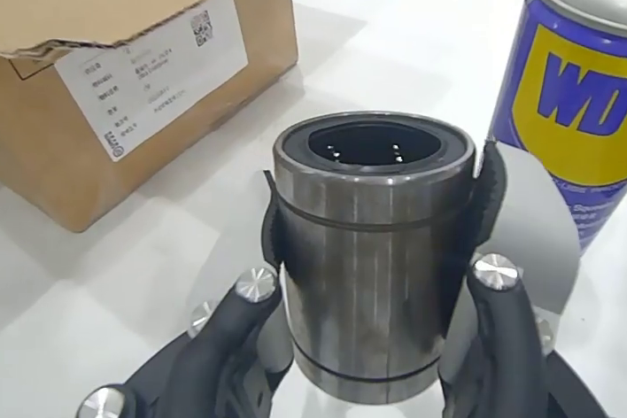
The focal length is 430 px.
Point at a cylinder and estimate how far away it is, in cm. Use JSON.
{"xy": [375, 192], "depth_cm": 8.7}
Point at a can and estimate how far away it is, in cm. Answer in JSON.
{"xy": [610, 52], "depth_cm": 12.4}
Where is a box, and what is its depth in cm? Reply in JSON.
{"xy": [72, 7], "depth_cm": 13.8}
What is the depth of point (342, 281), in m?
0.097
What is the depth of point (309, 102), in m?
0.360
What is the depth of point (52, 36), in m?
0.126
